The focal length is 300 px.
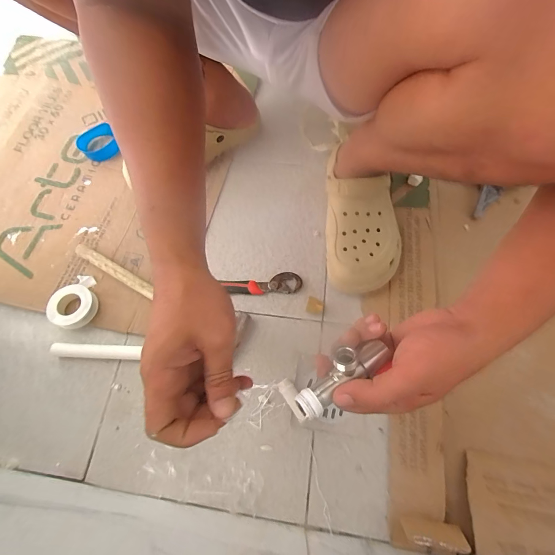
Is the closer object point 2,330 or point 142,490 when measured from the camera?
point 142,490

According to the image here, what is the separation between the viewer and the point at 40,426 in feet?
1.413

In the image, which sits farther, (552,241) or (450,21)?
(552,241)

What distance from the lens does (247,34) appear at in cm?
36.8

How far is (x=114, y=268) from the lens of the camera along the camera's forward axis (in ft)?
1.610

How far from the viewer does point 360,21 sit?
0.231 metres

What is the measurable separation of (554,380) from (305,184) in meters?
0.487

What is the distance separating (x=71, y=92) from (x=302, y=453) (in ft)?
2.683

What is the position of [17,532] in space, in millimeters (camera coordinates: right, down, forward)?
(-242, 237, 284)

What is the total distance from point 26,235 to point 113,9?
0.449 meters

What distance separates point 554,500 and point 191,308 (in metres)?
0.481

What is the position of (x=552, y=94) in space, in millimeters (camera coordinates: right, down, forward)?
(129, -85, 143)

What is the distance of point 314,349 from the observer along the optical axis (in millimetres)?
463

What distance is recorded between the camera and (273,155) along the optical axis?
24.02 inches

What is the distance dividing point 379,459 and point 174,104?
0.472 meters

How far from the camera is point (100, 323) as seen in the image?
476 mm

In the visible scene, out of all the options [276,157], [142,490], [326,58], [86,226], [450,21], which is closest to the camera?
[450,21]

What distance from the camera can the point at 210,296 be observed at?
0.239m

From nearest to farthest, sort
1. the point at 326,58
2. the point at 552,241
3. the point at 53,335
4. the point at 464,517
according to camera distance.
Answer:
1. the point at 552,241
2. the point at 326,58
3. the point at 464,517
4. the point at 53,335

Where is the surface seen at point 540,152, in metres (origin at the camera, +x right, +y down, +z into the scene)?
(0.146, -0.070, 0.170)

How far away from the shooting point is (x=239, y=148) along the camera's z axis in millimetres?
616

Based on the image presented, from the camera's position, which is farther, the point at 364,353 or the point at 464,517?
the point at 464,517

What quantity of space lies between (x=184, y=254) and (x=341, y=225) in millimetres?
288
